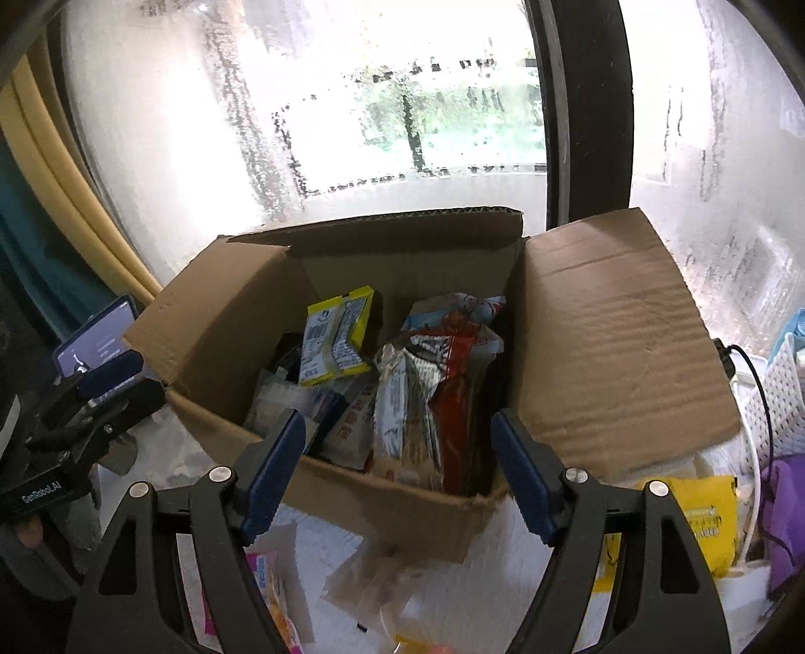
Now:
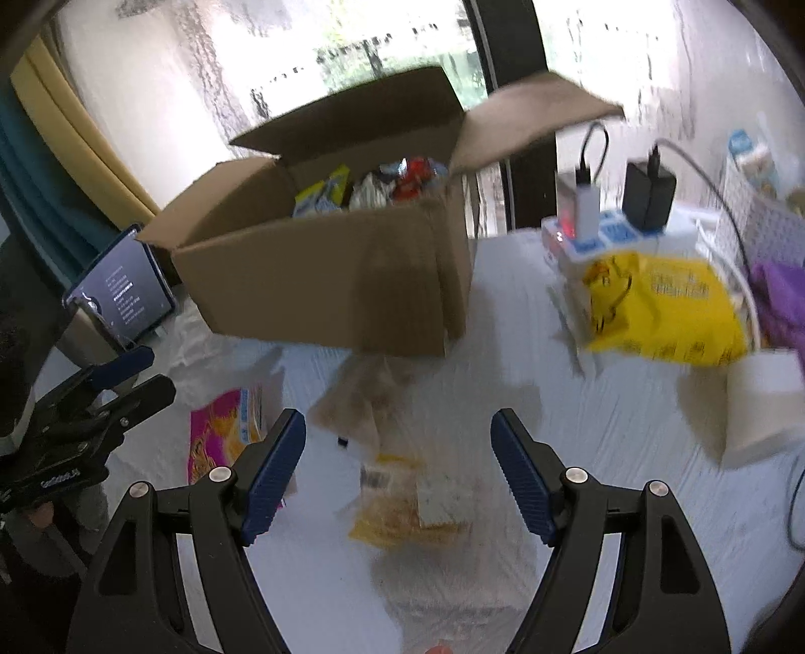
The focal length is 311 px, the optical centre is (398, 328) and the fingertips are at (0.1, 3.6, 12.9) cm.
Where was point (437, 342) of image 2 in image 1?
[456, 547]
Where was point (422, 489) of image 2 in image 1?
out of view
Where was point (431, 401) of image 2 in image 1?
[443, 593]
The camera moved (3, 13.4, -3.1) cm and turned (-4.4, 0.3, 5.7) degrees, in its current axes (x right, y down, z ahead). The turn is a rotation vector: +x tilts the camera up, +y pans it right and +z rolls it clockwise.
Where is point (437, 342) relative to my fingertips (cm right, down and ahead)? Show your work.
Match in image 1: (456, 547)
Lens distortion: too large to triangulate
Depth by eye ≈ 21.5 cm
Right of the camera = (x - centre x) · depth / focal length = (437 - 398) · 21.5 / 311 = 2.7 cm
Down from the camera = (y - centre y) · depth / focal length = (342 - 328) · 21.5 / 311 = 1.0 cm
From the fingertips = (right, down, depth) - fingertips = (2.7, 1.0, 21.5) - (0.1, 3.6, 12.9) = (2.6, -2.6, 8.6) cm
Would closing now pinch that exact spot? no
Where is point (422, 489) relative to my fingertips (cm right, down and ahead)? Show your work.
Match in image 1: out of view, so can't triangulate
Depth by eye ≈ 15.2 cm
Right of the camera ≈ 1.3 cm
Down from the camera ≈ 8.7 cm
From the fingertips = (right, down, depth) - fingertips = (1.3, 8.7, 15.2) - (0.1, 3.6, 12.9) = (1.2, 5.1, 2.3) cm
Would closing now pinch that exact spot? no
